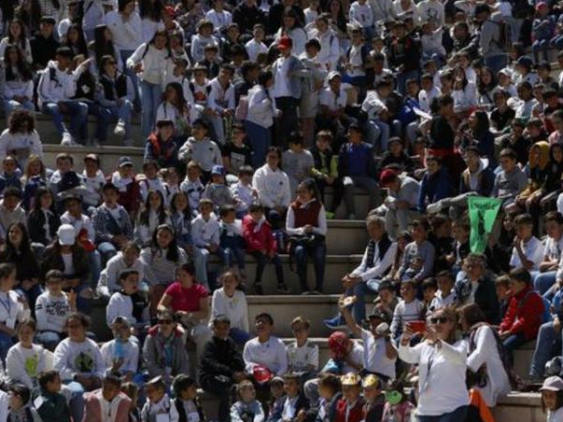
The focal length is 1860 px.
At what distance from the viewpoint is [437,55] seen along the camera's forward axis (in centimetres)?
3030

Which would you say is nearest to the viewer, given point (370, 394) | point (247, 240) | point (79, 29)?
point (370, 394)

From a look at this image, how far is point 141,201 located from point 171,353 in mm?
2676

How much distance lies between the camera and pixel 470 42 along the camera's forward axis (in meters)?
30.3

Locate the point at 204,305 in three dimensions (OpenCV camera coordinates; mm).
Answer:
(-894, 1108, 21775)

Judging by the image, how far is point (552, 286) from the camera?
19.8 meters

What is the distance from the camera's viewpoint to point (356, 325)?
2112cm

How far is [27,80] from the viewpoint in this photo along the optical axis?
85.1 feet

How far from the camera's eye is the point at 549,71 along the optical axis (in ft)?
92.2

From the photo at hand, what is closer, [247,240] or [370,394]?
[370,394]

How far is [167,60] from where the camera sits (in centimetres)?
2619

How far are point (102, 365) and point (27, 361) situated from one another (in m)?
0.92

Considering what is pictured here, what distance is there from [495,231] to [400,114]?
597cm

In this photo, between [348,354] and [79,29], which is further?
[79,29]

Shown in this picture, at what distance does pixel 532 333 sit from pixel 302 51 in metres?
10.4

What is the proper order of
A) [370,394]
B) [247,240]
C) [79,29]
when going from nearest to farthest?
[370,394], [247,240], [79,29]

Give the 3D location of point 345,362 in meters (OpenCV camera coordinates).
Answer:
(0.71, 1.68, 20.55)

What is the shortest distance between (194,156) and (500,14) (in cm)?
819

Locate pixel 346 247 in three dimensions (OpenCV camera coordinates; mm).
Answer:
(871, 491, 24756)

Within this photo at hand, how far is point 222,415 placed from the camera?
2111 cm

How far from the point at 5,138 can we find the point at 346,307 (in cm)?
531

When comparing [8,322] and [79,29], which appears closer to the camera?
[8,322]

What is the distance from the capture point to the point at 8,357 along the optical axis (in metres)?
20.0
